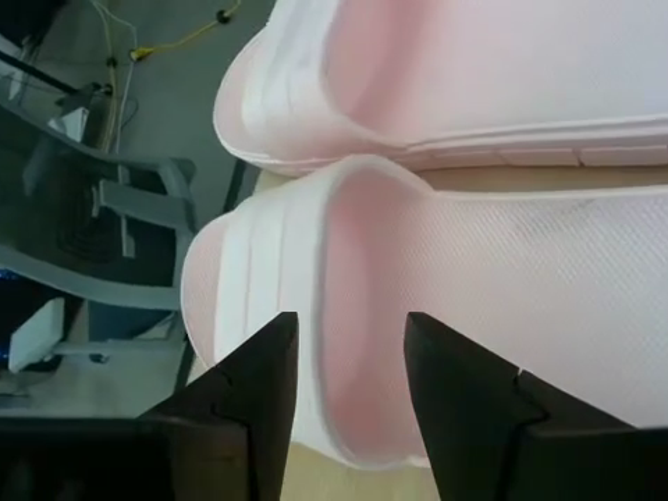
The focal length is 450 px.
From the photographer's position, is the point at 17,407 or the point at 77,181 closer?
the point at 77,181

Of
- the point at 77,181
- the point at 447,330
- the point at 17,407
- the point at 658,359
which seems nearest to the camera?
the point at 447,330

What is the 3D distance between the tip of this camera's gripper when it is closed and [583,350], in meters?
0.074

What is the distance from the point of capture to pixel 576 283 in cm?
14.1

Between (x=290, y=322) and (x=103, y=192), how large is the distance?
114.5 centimetres

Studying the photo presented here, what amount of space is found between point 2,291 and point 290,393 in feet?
8.710

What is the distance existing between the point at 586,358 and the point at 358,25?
13.5 cm

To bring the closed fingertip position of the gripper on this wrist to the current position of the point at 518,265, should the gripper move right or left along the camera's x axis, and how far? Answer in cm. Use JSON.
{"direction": "right", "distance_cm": 5.6}

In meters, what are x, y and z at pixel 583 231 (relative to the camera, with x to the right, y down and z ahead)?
(0.078, -0.006, 0.144)

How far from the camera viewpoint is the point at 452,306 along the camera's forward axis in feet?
0.525

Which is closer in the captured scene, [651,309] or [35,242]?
[651,309]

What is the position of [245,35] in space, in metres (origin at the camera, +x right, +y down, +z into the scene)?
(-0.397, -0.959, 1.997)

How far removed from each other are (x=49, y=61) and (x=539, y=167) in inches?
162.31

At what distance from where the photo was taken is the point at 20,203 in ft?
3.052

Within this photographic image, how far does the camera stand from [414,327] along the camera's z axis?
0.322ft

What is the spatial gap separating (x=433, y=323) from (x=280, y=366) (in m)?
0.036

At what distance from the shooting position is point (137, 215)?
1131 millimetres

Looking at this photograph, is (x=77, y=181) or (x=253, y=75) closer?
(x=253, y=75)

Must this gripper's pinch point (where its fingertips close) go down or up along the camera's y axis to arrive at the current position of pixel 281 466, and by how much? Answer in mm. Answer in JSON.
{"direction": "down", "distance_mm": 19}

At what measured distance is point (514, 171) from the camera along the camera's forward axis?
174 millimetres

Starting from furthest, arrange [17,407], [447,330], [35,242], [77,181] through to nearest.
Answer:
[17,407]
[77,181]
[35,242]
[447,330]

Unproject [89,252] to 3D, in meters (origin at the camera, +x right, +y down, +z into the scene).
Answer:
(-0.570, 0.005, 1.021)

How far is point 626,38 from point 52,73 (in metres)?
3.970

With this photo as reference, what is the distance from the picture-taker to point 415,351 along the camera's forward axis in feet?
0.316

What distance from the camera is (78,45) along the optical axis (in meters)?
3.099

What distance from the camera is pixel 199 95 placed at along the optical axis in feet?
6.902

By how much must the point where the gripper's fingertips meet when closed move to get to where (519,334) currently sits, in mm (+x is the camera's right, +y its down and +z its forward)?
(54, 7, 37)
